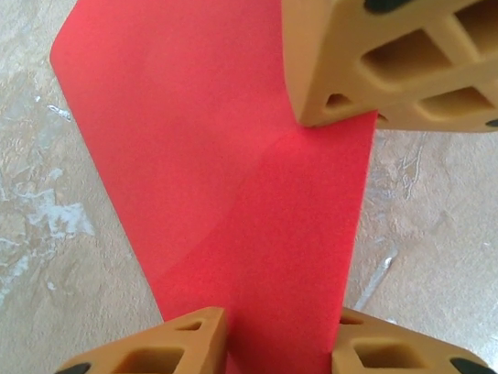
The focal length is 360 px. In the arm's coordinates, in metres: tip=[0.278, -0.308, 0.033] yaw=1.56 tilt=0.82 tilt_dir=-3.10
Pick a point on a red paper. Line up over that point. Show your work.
Red paper: pixel (235, 200)
Going straight down, the gripper lands at: (266, 319)
Offset right in the image ≈ -0.008 m
Offset up in the image ≈ 0.029 m
Image right, in the arm's axes = (cos(yaw), sin(yaw)) = (cos(1.56), sin(1.56)) = (0.011, 1.000)
Image up, in the arm's axes = (-sin(yaw), cos(yaw)) = (-1.000, 0.011)
Move = offset right × image right + offset up × image up = -0.008 × (0.011, 1.000) + 0.029 × (-1.000, 0.011) = (-0.029, -0.008) m
Target = tip + move = (0.278, -0.308) + (-0.029, -0.008) = (0.249, -0.316) m
Distance to move = √((-0.029)² + (-0.008)²) = 0.030 m
Lined up already (within 0.02 m)? 0.030 ≥ 0.02, so no
